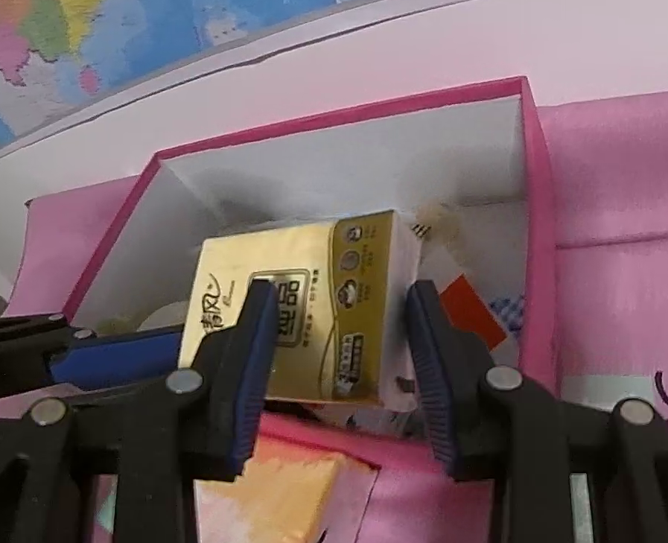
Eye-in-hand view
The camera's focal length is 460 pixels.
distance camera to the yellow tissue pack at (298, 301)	5 in
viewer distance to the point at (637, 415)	3 in
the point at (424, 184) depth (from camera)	11 in
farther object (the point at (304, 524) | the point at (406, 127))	the point at (406, 127)
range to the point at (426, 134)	10 in
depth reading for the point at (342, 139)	11 in
